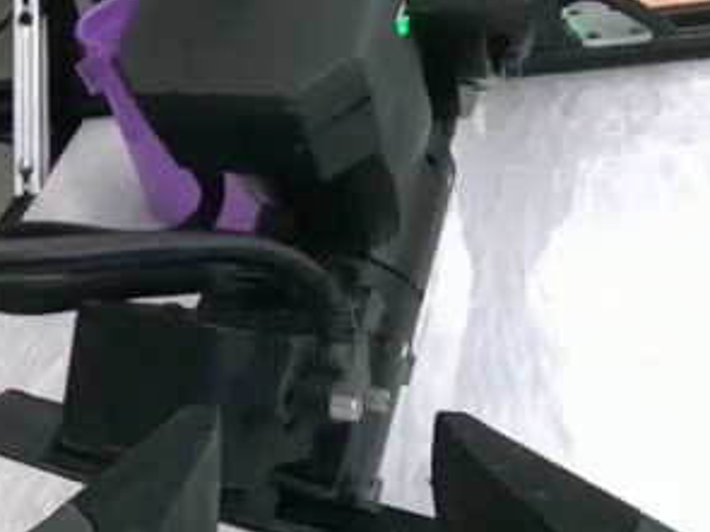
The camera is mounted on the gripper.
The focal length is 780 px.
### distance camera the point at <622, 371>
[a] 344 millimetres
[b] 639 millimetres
[a]

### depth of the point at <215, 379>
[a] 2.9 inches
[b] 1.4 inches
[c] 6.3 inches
[c]

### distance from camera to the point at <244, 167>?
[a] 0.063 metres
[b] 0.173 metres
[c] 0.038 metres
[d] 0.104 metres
[b]

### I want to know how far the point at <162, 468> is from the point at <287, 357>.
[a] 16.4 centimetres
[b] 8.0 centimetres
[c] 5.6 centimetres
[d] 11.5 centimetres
[b]

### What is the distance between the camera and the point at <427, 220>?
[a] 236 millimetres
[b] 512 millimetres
[a]

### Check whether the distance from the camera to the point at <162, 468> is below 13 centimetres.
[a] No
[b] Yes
[b]

